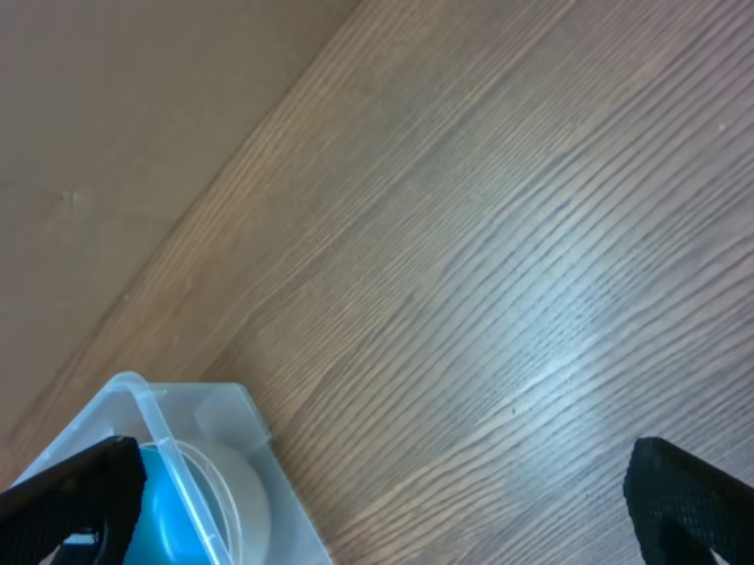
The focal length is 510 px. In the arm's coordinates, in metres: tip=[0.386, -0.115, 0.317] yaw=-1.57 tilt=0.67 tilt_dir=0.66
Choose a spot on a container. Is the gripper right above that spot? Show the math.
Container: at (195, 422)
Where the gripper would land: (566, 358)
Offset right in the image ≈ -0.324 m
Offset up in the image ≈ -0.069 m
Image right, in the arm's axes = (cos(yaw), sin(yaw)) = (cos(-1.57), sin(-1.57)) = (0.001, -1.000)
Image up, in the arm's axes = (-sin(yaw), cos(yaw)) = (1.000, 0.001)
Move = offset right * image right + offset up * image up = -0.324 * (0.001, -1.000) + (-0.069) * (1.000, 0.001) = (-0.069, 0.324) m
New position = tip + move = (0.386, -0.115) + (-0.069, 0.324) = (0.317, 0.209) m
Distance to move = sqrt((-0.069)^2 + 0.324^2) = 0.331 m
Lined up (within 0.02 m)? 0.331 >= 0.02, so no
